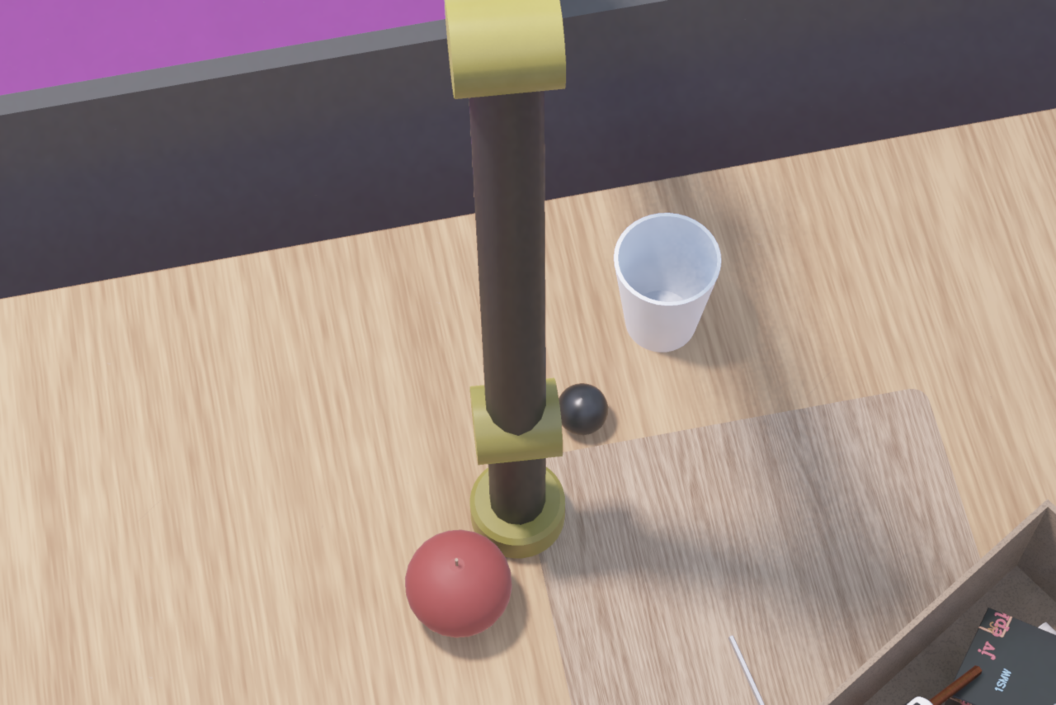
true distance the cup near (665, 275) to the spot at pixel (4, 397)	56 cm
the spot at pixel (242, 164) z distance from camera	190 cm
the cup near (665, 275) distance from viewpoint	180 cm
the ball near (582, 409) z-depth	172 cm
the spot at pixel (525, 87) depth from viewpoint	119 cm
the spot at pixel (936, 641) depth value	167 cm
